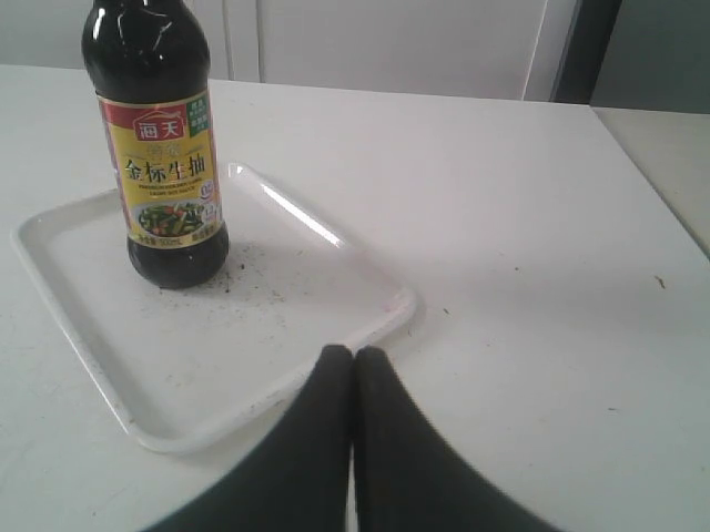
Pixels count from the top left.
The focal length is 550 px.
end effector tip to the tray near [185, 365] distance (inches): 9.1
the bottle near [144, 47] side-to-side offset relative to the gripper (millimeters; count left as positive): +105
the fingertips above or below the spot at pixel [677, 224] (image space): below
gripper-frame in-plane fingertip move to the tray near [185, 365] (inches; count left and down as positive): (+3.8, +4.4)
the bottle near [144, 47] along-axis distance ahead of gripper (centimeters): 20.1
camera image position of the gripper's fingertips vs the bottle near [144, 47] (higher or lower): lower
